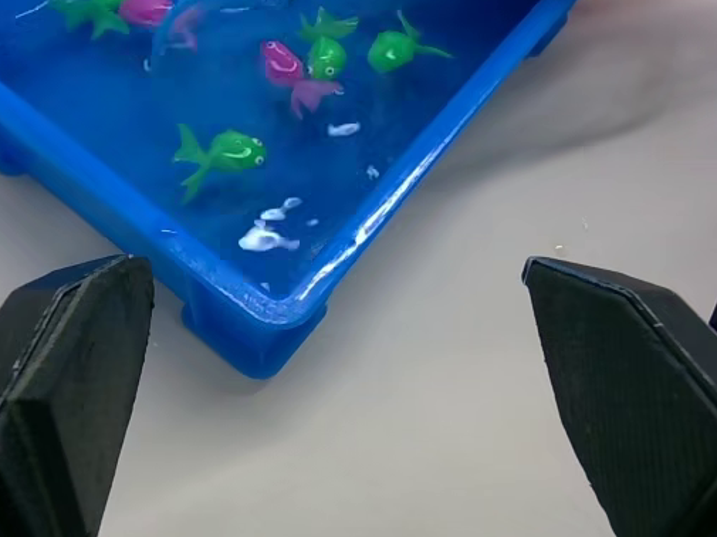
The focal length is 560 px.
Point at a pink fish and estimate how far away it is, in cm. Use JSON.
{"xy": [283, 64], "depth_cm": 25.1}
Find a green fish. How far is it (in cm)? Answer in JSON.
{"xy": [223, 149], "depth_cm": 23.0}
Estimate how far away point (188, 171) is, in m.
0.240
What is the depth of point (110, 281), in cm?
7.8
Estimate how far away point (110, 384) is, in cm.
7.8
